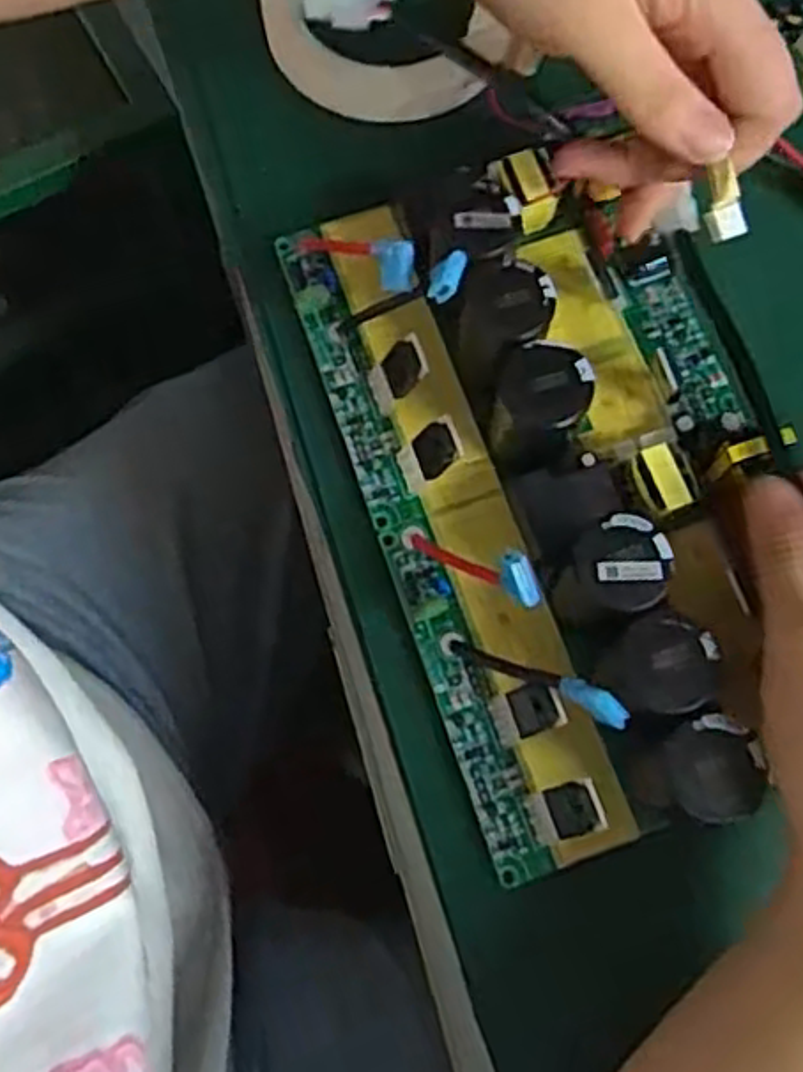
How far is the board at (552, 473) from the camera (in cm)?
33.3
